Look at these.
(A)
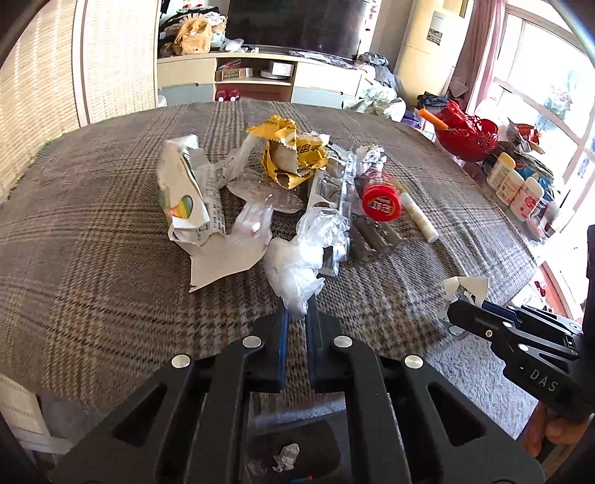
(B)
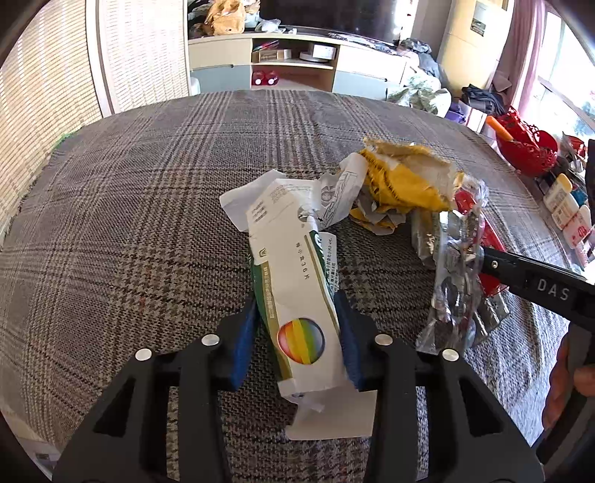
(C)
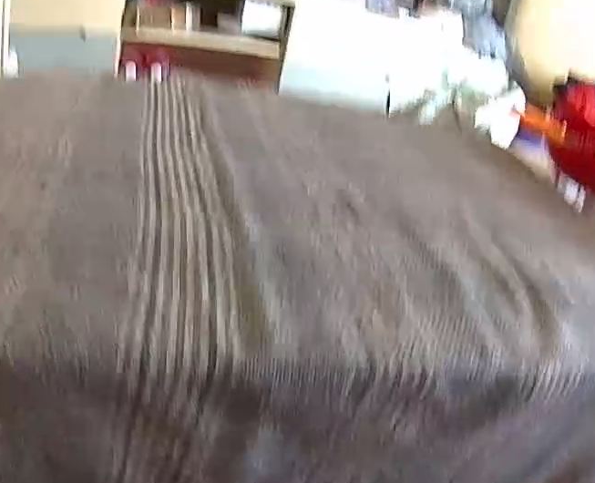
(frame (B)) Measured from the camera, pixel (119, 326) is eleven centimetres away.
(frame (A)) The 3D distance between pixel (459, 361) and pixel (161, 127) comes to forty-nine centimetres.
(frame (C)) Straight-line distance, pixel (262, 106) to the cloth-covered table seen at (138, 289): forty-one centimetres.
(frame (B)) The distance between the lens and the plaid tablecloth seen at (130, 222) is fifteen centimetres.
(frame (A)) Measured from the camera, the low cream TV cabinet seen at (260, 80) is one hundred twenty-one centimetres away.
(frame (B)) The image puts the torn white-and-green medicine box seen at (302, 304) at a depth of ten centimetres.
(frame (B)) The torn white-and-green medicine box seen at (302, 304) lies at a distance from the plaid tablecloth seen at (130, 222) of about sixteen centimetres.
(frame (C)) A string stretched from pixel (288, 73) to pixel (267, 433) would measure one hundred fifty-six centimetres.
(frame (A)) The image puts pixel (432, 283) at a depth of eighteen centimetres.
